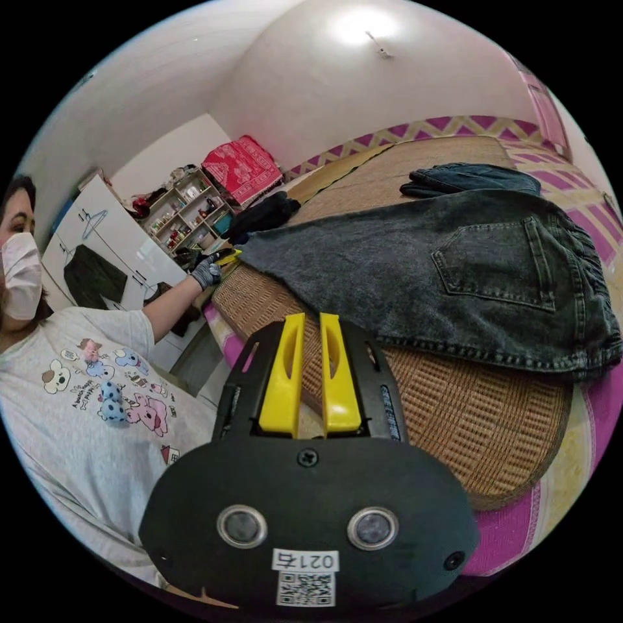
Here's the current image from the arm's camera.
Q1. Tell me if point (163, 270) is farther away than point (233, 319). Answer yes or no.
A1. yes

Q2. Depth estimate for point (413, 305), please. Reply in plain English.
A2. About 21.0 cm.

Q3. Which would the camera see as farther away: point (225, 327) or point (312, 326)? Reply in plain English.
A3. I think point (225, 327).

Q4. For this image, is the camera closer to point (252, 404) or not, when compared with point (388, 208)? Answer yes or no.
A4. yes

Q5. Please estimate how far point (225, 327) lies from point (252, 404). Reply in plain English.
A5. roughly 47.2 cm

